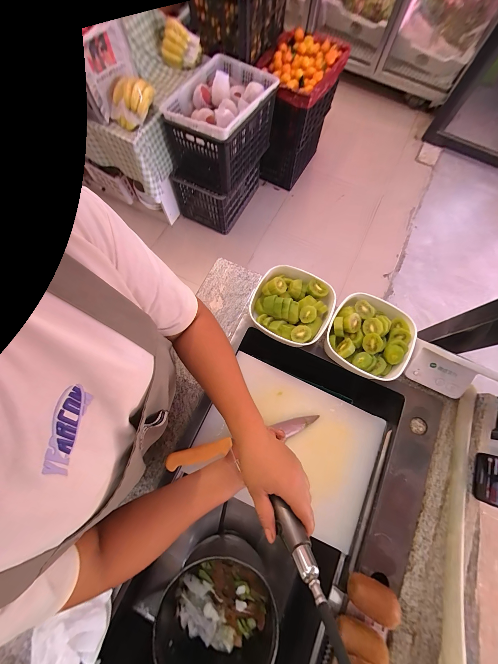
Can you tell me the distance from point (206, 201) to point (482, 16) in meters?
1.979

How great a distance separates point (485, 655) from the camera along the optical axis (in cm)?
55.5

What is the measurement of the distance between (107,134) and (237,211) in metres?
0.747

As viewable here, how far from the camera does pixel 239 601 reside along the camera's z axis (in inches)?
21.27

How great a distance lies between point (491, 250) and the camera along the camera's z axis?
1.505 metres

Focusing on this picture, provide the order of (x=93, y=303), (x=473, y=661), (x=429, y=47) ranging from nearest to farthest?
(x=93, y=303)
(x=473, y=661)
(x=429, y=47)

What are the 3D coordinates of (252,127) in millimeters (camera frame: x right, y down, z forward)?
(18, -949, 1127)

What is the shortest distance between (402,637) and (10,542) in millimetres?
594

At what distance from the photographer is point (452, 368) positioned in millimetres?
473

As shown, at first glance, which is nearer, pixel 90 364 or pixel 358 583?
pixel 90 364

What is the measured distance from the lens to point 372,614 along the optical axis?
37.9 centimetres

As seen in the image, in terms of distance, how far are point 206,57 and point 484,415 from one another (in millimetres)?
1781

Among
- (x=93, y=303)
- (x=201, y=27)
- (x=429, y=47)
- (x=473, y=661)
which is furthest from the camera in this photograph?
(x=429, y=47)

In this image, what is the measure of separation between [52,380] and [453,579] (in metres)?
0.558

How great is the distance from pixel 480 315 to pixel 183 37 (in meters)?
1.603

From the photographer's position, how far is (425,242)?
1.578m

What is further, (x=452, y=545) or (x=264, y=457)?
(x=452, y=545)

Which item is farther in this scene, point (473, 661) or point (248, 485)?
point (473, 661)

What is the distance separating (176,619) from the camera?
530 millimetres

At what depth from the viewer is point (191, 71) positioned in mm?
1191

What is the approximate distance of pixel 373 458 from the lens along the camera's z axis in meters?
0.495

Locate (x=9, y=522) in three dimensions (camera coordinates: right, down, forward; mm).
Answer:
(-170, 135, 173)

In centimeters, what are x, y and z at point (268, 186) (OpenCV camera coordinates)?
(13.2, -99.1, 166.2)
